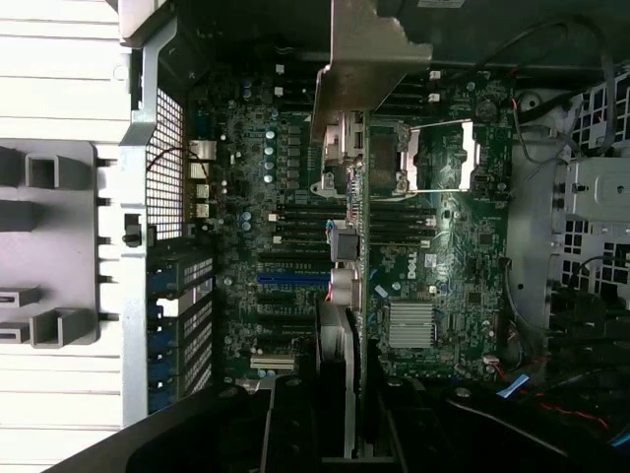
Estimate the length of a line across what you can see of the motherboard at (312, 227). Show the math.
Physical size ≈ 29.9 cm
Edge pixels: (197, 227), (506, 228)
Apparent size = √((506 - 197)² + (228 - 227)²) = 309 px
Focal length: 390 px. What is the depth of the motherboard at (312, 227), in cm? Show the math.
Distance = focal length × physical size / apparent size = 390 × 29.9 / 309 = 37.7 cm
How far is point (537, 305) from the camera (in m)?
0.394
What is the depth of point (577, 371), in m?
0.287
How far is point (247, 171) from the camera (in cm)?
37.3
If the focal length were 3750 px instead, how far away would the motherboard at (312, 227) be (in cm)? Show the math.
Distance = focal length × physical size / apparent size = 3750 × 29.9 / 309 = 362.9 cm
